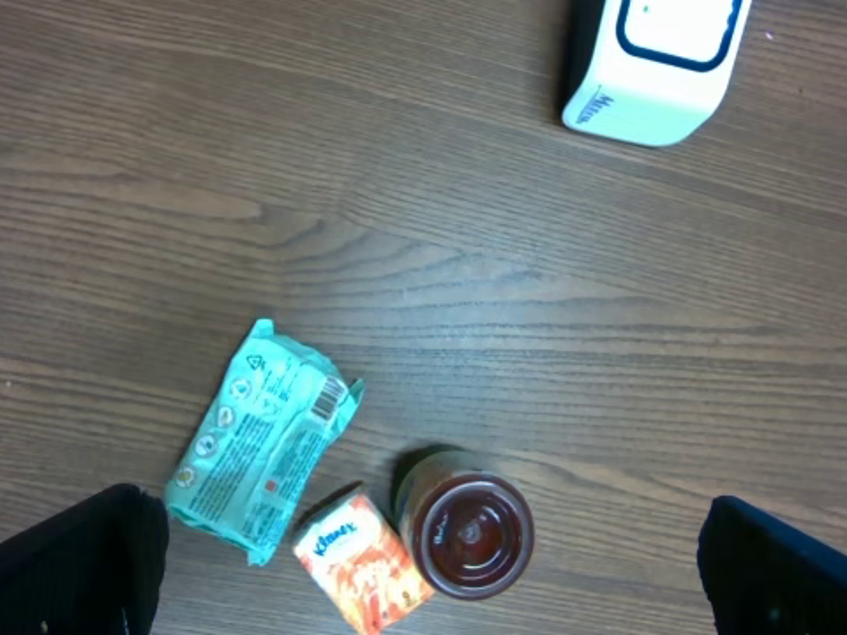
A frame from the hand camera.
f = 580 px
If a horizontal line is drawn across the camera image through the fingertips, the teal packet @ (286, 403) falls above it.
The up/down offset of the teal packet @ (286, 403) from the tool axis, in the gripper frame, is 11.9 cm down.
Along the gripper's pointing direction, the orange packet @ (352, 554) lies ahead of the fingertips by 16.4 cm.
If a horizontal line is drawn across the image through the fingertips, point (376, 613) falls below it.
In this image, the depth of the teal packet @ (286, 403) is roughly 33.5 cm.
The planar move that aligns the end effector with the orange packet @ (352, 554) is 4.3 cm to the left and 19.3 cm down.
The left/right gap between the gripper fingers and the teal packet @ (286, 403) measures 8.2 cm to the left.
